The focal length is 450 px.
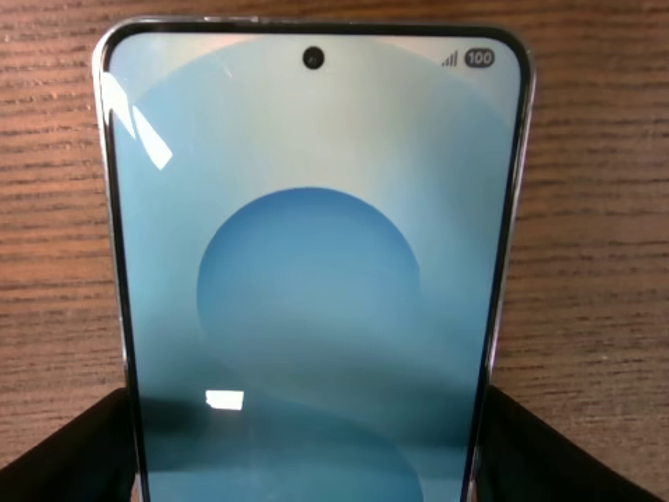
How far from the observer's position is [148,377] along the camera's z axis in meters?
0.083

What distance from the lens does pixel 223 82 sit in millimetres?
71

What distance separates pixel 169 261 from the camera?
7.8 centimetres

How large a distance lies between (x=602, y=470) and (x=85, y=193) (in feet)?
0.313

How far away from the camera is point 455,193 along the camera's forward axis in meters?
0.079

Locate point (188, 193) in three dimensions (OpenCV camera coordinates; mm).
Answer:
(-25, -10, 75)

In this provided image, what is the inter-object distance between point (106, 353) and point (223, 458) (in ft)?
0.108

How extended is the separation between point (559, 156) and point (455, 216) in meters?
0.026

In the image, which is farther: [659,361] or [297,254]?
[659,361]

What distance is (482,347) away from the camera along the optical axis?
0.087 meters

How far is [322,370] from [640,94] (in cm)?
7.7

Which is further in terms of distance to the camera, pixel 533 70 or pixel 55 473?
pixel 533 70

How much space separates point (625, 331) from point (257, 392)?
3.06 inches

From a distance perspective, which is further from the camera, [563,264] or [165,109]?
[563,264]

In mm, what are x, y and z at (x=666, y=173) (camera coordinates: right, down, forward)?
(63, -15, 89)

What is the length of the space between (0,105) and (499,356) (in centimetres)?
11.0

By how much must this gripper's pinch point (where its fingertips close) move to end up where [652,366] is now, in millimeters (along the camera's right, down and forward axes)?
(76, -9, 6)

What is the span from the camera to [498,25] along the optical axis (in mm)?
80

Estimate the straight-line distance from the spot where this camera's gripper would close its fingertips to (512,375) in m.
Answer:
0.046

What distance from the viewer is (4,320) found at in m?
0.089

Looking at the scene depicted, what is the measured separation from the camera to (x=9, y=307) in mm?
89

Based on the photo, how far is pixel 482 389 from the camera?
0.294ft

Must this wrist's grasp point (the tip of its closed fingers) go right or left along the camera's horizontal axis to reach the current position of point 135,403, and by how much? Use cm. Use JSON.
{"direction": "left", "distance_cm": 3.1}

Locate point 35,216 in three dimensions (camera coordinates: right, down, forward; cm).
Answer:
(-5.8, -0.7, 8.4)
